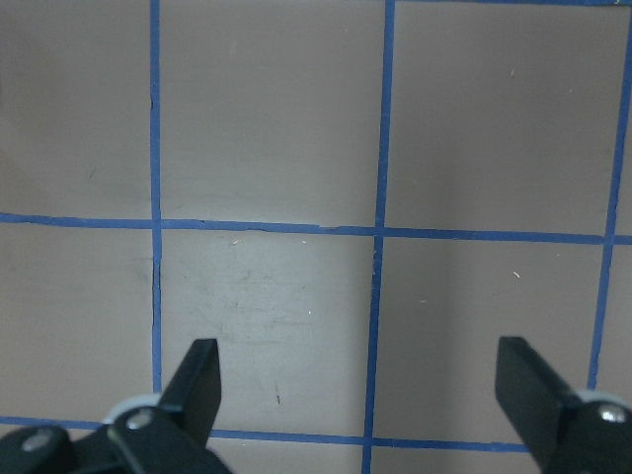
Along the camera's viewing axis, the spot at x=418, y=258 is 493 mm out.
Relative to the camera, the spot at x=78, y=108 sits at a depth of 487 mm.
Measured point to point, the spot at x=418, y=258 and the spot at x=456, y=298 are 61 mm apart.
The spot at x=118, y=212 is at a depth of 499 mm.
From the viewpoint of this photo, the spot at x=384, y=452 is 521 mm away.
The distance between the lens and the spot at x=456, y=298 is 497 mm.
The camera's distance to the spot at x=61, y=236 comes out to 505 mm.
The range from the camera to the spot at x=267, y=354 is 512 mm.
